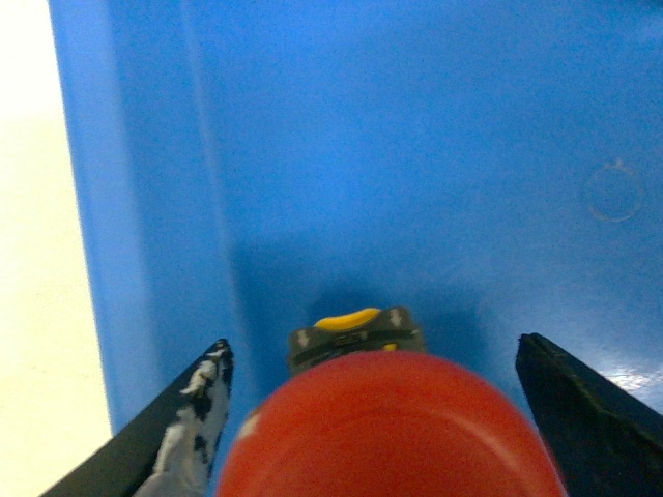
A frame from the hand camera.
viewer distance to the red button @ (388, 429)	0.06m.
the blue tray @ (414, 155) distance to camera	0.12m.
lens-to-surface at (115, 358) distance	0.11m.
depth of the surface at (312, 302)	0.11m.
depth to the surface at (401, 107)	0.12m.
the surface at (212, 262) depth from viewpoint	0.11m.
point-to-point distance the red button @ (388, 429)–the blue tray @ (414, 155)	0.08m.
